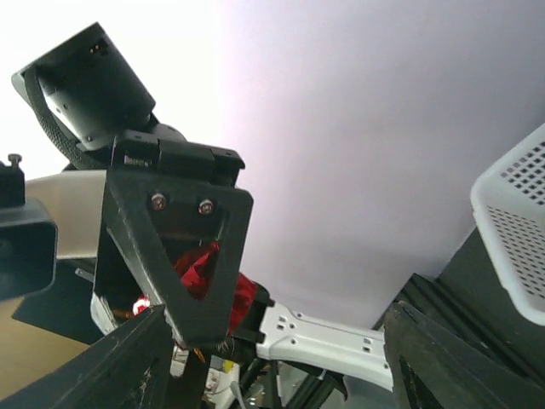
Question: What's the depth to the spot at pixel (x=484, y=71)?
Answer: 60.9 centimeters.

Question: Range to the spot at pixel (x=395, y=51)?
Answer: 59.5 centimeters.

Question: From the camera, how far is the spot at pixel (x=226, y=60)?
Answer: 59.0 centimeters.

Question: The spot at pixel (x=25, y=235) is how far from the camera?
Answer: 14.6 centimeters.

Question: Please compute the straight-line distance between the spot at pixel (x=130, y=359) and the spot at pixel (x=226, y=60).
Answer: 59.8 centimeters.

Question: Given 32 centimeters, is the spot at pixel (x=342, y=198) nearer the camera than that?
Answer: No.

